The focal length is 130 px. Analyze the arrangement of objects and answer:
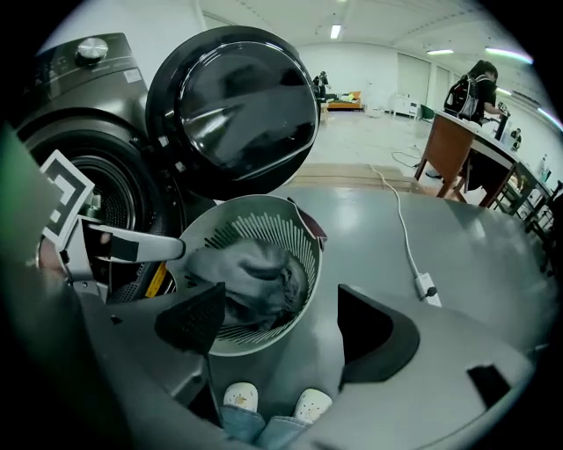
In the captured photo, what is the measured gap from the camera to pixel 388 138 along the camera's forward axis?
70.67 inches

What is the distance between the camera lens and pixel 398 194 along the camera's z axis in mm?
599

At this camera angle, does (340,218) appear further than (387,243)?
Yes

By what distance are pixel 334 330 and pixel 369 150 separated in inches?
82.21

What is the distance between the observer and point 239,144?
256mm

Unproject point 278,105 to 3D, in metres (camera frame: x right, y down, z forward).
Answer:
(-0.008, -0.280, 0.254)

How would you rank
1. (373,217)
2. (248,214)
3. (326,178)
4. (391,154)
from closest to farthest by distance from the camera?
(248,214)
(373,217)
(326,178)
(391,154)

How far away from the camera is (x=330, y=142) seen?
6.051ft

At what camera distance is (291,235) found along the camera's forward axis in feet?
1.226

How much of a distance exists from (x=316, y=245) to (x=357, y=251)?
13.12 inches

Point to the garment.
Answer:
(251, 272)

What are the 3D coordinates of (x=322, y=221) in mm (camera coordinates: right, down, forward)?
(185, -7, 591)

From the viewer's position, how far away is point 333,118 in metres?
3.090

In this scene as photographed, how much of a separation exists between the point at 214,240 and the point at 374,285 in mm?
543

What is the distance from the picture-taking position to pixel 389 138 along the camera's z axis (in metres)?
1.796

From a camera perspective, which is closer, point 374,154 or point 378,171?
point 378,171

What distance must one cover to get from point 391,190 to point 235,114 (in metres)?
0.848

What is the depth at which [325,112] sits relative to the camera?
244.7 centimetres
